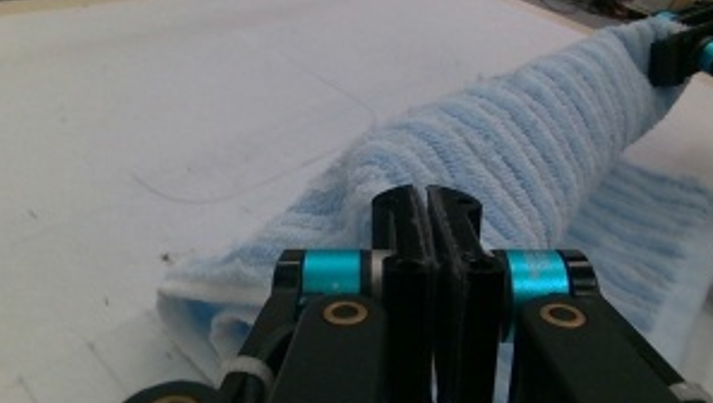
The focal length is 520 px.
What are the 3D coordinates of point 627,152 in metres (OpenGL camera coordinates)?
(0.178, 0.032, -0.336)

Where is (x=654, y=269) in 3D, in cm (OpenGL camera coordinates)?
(13.9, -3.2, -23.9)

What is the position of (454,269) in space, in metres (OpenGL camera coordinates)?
(0.015, -0.010, -0.079)

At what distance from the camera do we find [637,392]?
5.6 centimetres

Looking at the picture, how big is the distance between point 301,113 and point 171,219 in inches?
4.44

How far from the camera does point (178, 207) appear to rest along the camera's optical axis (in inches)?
8.80

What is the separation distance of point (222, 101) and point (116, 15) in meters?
0.14

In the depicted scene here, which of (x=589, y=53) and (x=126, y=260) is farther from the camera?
(x=589, y=53)

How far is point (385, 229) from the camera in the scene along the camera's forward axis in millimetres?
95

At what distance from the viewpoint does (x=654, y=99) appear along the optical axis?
0.826 ft

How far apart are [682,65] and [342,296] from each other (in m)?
0.25

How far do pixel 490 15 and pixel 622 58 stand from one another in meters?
0.31

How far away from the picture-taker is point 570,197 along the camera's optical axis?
0.600 feet

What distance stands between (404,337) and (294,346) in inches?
0.84

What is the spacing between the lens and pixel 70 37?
0.33 m

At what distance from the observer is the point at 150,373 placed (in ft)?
0.53

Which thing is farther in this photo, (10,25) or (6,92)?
(10,25)

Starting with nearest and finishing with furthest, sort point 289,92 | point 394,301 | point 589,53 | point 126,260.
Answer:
point 394,301
point 126,260
point 589,53
point 289,92

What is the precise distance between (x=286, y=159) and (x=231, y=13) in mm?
200

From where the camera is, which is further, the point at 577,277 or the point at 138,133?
the point at 138,133

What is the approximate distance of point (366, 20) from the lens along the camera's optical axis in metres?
0.45

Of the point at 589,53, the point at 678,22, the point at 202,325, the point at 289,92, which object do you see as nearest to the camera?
the point at 202,325

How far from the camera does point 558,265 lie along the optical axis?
81 mm
